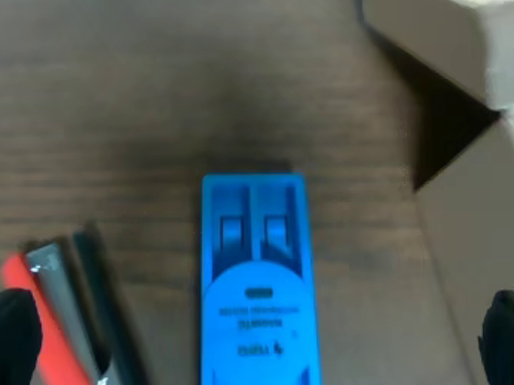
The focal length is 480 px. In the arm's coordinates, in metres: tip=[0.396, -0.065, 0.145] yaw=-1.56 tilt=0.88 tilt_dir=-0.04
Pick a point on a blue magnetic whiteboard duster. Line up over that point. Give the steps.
Blue magnetic whiteboard duster: at (259, 308)
Spot straight below the gripper: (233, 341)
Gap right in the image ≈ 0.011 m
Gap up in the image ≈ 0.014 m
Image right, in the arm's axes = (cos(yaw), sin(yaw)) = (cos(-1.56), sin(-1.56)) = (0.011, -1.000)
Image up, in the arm's axes = (-sin(yaw), cos(yaw)) = (1.000, 0.011)
Move = gap right × image right + gap up × image up = 0.011 × (0.011, -1.000) + 0.014 × (1.000, 0.011) = (0.014, -0.011) m
New position = tip + move = (0.396, -0.065) + (0.014, -0.011) = (0.410, -0.076) m
Length of the move = √(0.014² + (-0.011)²) = 0.018 m
Already lined up (within 0.02 m)? 0.018 < 0.02, so yes
